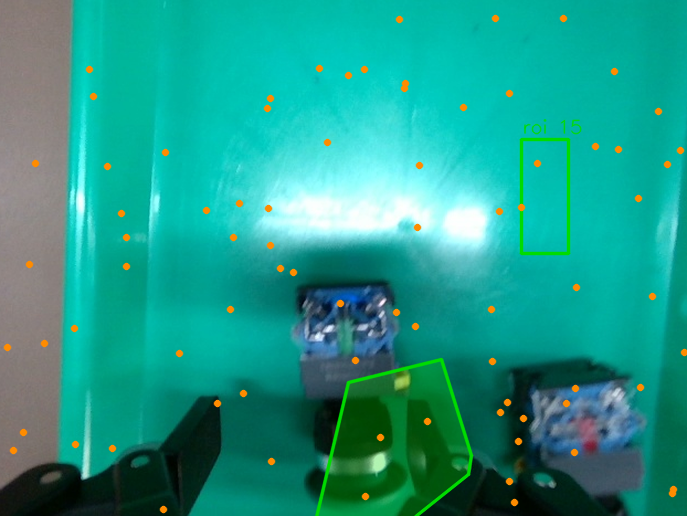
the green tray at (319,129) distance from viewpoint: 0.173 metres
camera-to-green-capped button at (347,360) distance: 0.146 metres
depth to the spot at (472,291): 0.172 metres
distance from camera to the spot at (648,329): 0.168 metres
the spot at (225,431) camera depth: 0.179 metres
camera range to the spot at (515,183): 0.170 metres
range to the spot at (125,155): 0.167 metres
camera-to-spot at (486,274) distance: 0.171 metres
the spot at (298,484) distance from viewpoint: 0.178 metres
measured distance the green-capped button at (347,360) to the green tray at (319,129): 0.091 metres
